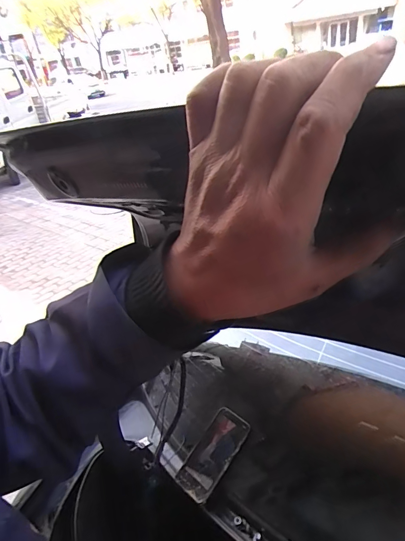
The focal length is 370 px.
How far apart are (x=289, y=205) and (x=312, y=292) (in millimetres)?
69

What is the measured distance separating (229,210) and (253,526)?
2.104 feet

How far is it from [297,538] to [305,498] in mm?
58

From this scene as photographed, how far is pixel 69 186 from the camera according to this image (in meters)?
0.381

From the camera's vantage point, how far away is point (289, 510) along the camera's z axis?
613 millimetres

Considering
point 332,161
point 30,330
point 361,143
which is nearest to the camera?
point 332,161

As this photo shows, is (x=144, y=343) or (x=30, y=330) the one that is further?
(x=30, y=330)

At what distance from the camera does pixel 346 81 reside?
6.31 inches

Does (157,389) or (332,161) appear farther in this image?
(157,389)

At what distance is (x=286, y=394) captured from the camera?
0.754 m

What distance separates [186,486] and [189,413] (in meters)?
0.145

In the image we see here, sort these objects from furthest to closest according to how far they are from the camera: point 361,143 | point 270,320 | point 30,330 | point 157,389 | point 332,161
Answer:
point 157,389 → point 270,320 → point 30,330 → point 361,143 → point 332,161

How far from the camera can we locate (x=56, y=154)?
13.55 inches

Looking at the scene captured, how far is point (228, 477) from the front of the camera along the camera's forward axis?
67.4cm

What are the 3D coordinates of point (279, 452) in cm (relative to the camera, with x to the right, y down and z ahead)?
(13.9, 32.8, 67.5)

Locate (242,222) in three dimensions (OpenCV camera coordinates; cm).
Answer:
(2.1, -2.5, 19.4)

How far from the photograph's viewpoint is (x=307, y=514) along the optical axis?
599mm

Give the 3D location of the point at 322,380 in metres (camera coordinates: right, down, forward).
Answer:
(0.238, 0.217, 0.742)

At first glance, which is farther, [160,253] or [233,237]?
[160,253]

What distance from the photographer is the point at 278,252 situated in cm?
19.1

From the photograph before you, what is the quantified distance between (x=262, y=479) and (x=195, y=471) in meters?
0.129

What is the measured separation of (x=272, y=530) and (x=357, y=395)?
0.275 meters

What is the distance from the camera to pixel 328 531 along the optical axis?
57.5cm
